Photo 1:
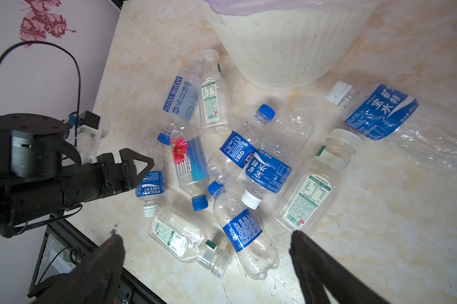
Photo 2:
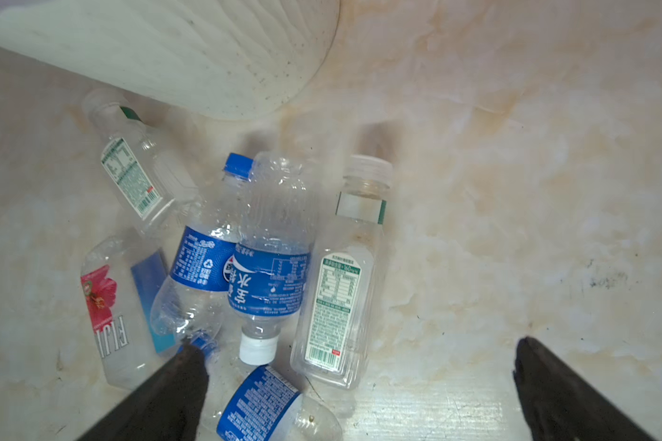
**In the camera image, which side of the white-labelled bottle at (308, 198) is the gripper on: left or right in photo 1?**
left

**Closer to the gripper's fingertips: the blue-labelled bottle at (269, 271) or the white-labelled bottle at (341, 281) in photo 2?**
the white-labelled bottle

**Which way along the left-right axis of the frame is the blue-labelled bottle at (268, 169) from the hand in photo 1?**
right

